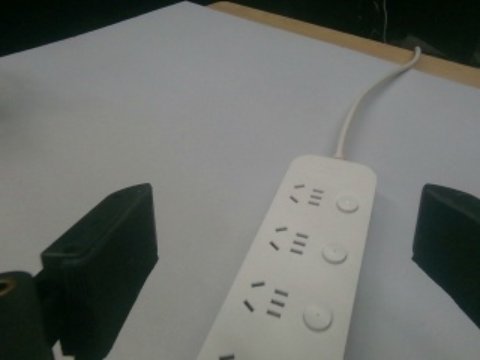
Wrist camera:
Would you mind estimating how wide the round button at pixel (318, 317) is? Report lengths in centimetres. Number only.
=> 1.4
